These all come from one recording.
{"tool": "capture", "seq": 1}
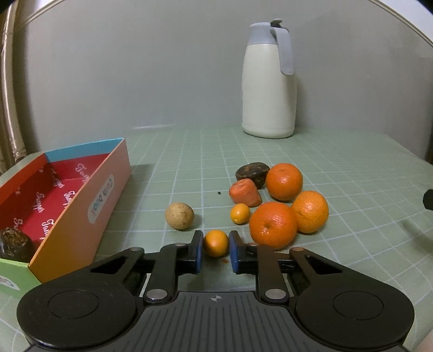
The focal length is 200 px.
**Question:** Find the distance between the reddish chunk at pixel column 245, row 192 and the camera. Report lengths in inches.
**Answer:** Around 8.3 in

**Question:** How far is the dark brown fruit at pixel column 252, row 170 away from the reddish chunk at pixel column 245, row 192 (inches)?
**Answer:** Around 1.5 in

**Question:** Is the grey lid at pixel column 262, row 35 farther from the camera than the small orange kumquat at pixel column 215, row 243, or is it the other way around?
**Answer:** The grey lid

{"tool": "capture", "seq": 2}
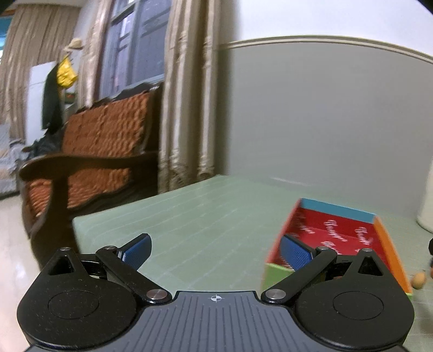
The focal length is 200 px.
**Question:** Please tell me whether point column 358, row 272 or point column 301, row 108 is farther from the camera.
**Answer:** Point column 301, row 108

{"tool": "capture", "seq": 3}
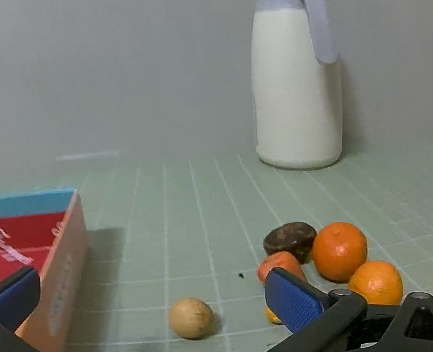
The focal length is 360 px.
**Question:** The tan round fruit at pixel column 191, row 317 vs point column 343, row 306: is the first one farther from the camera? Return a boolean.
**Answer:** True

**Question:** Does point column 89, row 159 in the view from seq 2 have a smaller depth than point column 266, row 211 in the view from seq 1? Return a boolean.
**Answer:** False

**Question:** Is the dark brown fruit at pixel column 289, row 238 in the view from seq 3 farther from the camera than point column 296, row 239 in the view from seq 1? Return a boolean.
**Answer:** True

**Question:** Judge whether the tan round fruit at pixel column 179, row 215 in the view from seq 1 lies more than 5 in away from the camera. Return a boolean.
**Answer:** True

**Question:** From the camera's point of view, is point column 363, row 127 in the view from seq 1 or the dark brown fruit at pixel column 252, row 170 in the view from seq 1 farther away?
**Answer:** Point column 363, row 127 in the view from seq 1

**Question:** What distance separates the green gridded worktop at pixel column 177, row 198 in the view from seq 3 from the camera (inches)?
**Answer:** Around 16.6 in

